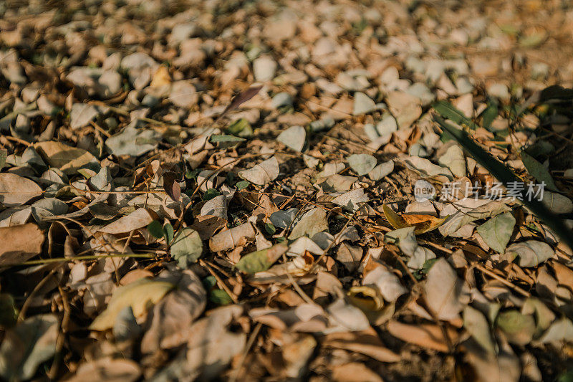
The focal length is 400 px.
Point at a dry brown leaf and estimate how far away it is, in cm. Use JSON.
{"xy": [362, 345], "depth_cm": 24.5}
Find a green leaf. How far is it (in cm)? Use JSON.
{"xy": [261, 259], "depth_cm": 28.9}
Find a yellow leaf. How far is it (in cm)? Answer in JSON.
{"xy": [132, 299], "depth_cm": 26.0}
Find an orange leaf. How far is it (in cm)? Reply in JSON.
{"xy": [412, 221], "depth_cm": 32.4}
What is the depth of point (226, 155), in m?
0.381
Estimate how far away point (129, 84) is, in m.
0.460
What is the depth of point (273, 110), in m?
0.440
